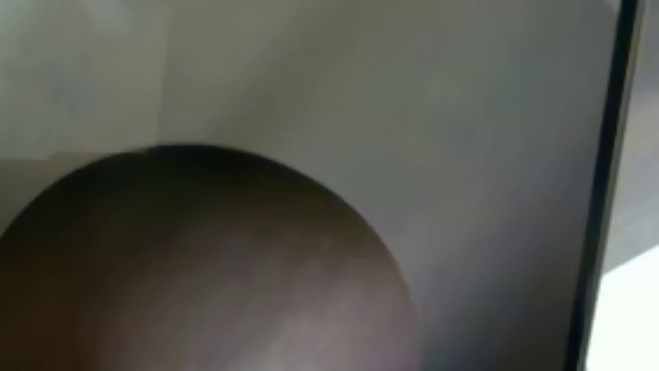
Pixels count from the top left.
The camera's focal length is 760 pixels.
Not the pixel distance, the real one: how far is the spot at [535, 275] from the phone at [223, 320], in millimetres? Just the number.
=> 32
What is the distance between the camera and the spot at [390, 3], in millimetres? Just the number.
=> 72
Could you check if the phone at [223, 320] is closer to the camera than 120 mm? (yes/no)
=> Yes.
how far apart the spot at [153, 120] and the spot at [306, 327]
(in millimetres) Just the number.
=> 26
Quick one: depth of the spot at [390, 308], in millimetres? Just the number.
=> 78
Checking: how far is the spot at [542, 76] from my camera right now, in millimetres? Just the number.
=> 75
